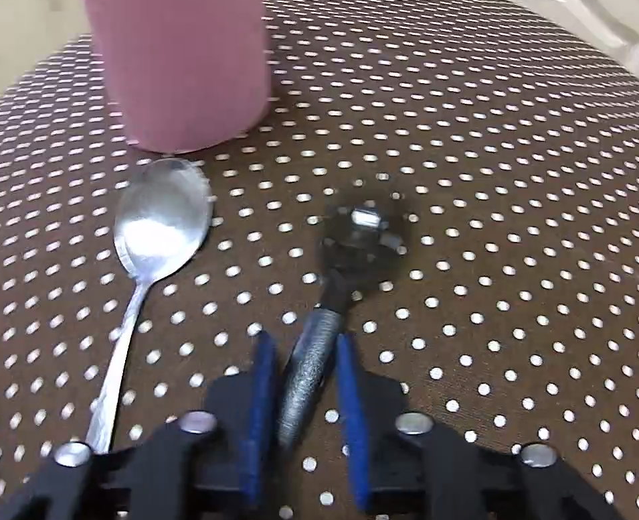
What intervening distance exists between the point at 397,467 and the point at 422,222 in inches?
4.29

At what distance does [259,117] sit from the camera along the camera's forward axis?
0.636 feet

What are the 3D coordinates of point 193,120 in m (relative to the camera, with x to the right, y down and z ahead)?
(-0.055, -0.061, 0.167)

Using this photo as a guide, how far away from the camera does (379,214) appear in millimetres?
164

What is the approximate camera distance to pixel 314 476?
0.112 meters

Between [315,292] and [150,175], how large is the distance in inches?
3.54

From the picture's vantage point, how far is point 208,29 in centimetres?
13.6

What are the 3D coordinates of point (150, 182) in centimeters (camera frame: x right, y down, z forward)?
(-7.3, -3.3, 16.6)

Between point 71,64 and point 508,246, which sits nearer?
point 508,246

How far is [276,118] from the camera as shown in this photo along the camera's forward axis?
19.7 centimetres

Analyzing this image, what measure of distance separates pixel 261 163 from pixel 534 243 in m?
0.125

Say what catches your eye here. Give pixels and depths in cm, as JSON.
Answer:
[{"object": "dark metal spoon", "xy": [360, 237], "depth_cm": 15.8}]

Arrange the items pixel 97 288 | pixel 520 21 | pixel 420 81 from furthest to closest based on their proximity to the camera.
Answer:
pixel 520 21
pixel 420 81
pixel 97 288

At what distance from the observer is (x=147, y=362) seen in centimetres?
12.9

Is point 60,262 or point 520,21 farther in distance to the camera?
point 520,21

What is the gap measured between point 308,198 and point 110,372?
0.104 metres

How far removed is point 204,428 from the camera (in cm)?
7.9

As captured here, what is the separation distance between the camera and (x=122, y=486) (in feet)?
0.215
